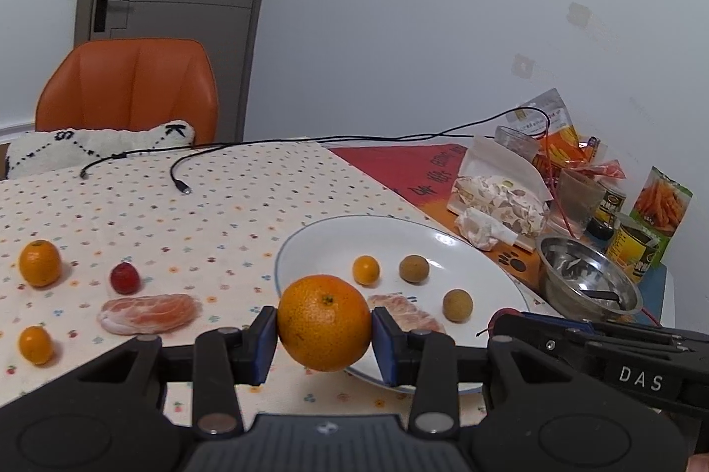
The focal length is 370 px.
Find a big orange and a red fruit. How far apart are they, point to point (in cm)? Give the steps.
Big orange: at (323, 313), depth: about 13.6 cm
Red fruit: at (124, 277), depth: about 25.3 cm
Difference in the image plane: about 15.5 cm
Depth difference = 25.3 - 13.6 = 11.7 cm
Straight-line distance = sqrt(difference in the image plane^2 + depth difference^2) = sqrt(15.5^2 + 11.7^2) = 19.4 cm
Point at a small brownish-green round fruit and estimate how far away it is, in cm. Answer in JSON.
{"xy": [458, 304], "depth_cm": 28.4}
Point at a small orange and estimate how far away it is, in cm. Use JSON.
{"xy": [41, 262], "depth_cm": 22.6}
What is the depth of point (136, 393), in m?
0.064
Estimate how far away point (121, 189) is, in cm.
39.9
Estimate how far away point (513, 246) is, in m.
0.456
